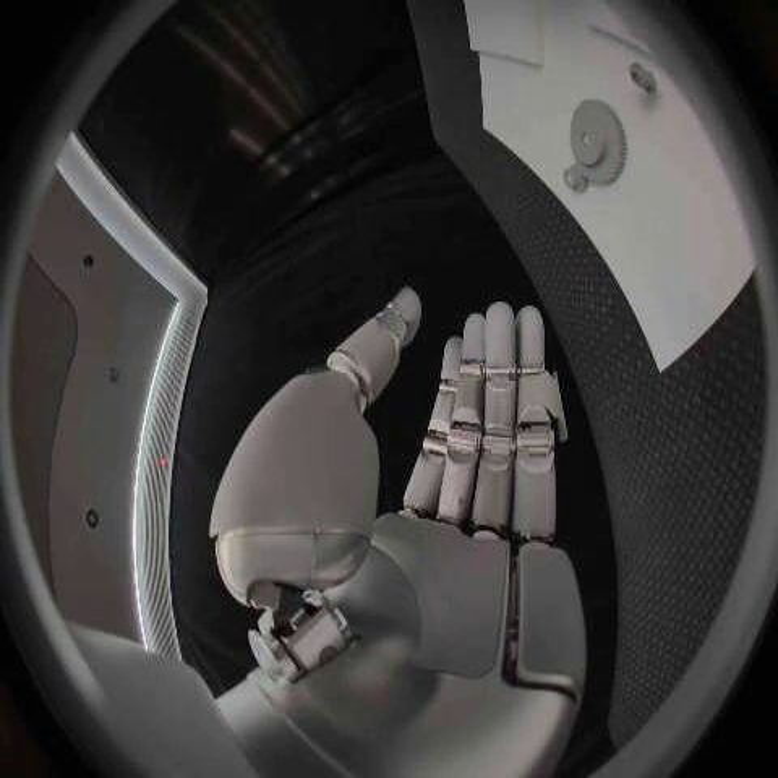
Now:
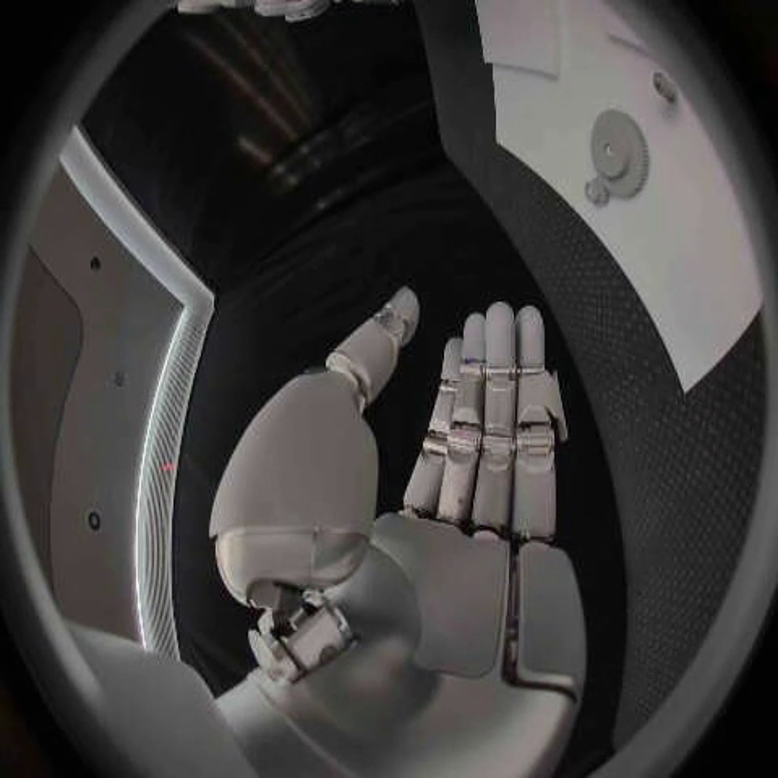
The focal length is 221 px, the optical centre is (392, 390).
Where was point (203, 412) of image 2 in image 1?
[199, 406]
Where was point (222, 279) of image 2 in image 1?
[215, 272]
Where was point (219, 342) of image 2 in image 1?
[214, 336]
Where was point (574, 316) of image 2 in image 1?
[560, 302]
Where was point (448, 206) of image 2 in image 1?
[440, 195]
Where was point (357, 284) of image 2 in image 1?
[350, 273]
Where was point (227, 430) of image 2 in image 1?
[223, 422]
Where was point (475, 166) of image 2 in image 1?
[465, 155]
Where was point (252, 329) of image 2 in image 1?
[246, 321]
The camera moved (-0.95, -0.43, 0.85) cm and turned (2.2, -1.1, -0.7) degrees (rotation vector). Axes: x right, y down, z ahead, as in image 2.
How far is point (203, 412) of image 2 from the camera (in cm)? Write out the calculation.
Match in image 1: (199, 406)
Lens distortion: too large to triangulate
Depth by eye ~ 108.4 cm
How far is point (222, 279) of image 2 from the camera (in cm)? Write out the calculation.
Match in image 1: (215, 272)
Lens distortion: too large to triangulate
Depth by eye ~ 142.5 cm
